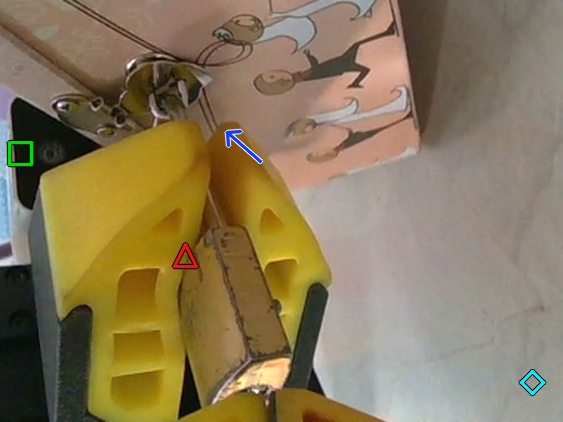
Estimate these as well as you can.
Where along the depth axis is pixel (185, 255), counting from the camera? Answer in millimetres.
111 millimetres.

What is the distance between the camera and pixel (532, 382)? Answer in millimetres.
188 millimetres.

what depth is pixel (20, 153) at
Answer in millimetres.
177 millimetres.

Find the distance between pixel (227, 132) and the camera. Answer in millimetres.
112 millimetres.

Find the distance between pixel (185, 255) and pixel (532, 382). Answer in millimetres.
133 millimetres.

